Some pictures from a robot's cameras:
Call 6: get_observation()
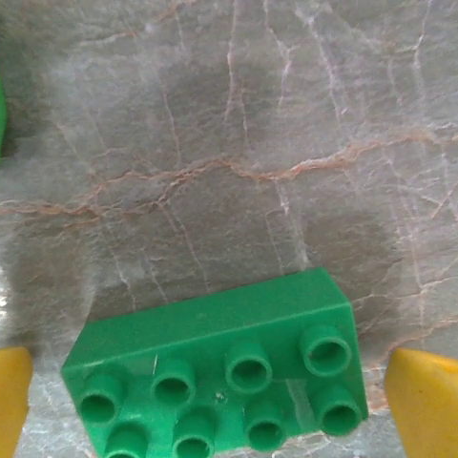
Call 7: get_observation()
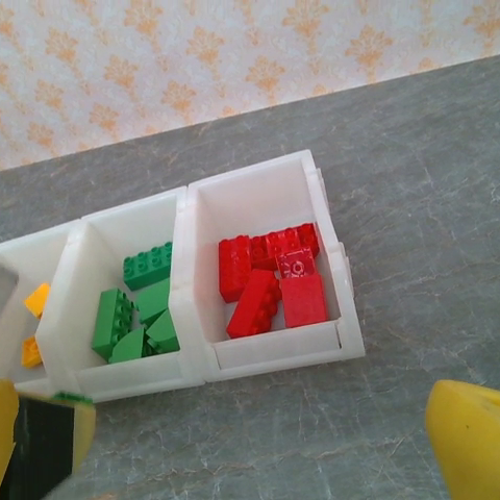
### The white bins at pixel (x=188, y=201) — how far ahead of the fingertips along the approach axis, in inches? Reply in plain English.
Still 11.4 inches.

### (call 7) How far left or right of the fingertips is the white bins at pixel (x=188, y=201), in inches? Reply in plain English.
Should be 1.3 inches left.

